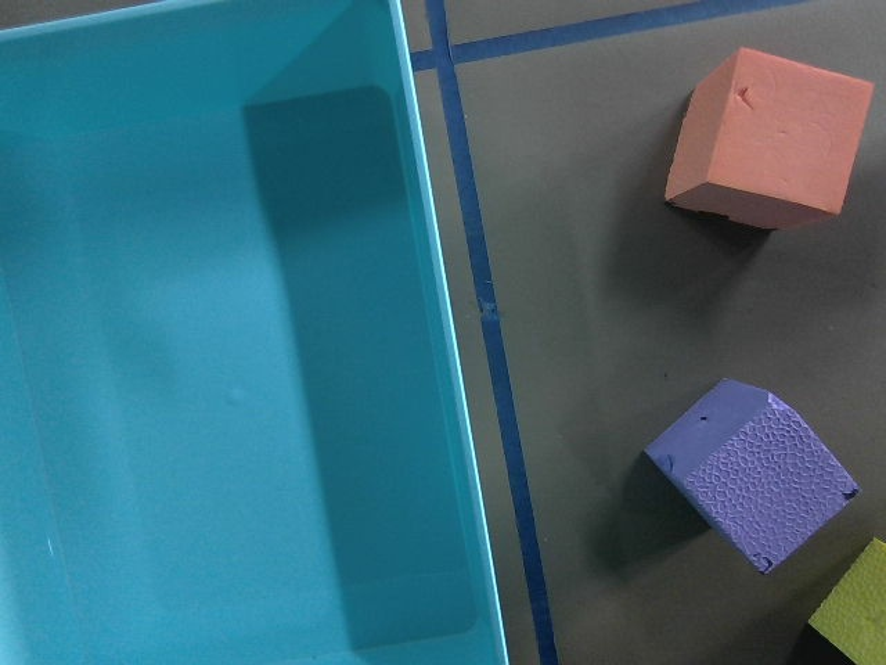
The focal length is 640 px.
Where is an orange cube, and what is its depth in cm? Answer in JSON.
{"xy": [770, 135], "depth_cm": 28.6}
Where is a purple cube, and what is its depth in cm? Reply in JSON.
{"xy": [742, 456], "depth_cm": 29.6}
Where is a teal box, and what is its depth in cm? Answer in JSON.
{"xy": [238, 470], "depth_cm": 35.0}
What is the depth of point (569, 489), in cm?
35.4
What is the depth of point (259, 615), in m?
0.356
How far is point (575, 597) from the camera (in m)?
0.358
